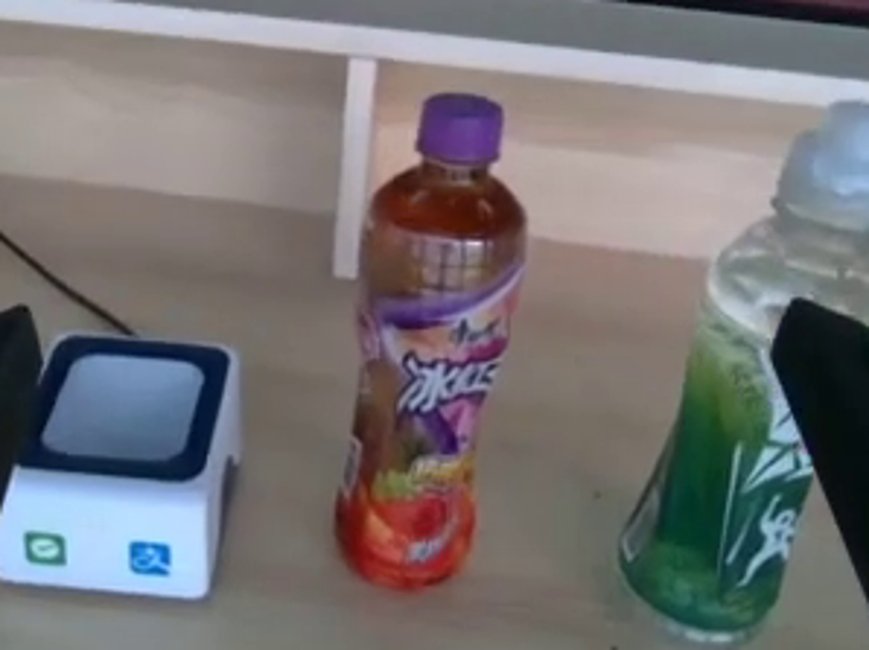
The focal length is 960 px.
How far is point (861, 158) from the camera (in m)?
0.290
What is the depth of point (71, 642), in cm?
39.5
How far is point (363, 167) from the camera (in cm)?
61.1
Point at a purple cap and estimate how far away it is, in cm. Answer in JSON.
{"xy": [459, 120], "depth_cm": 30.0}
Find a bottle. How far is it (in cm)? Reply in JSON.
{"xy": [707, 537], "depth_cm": 37.3}
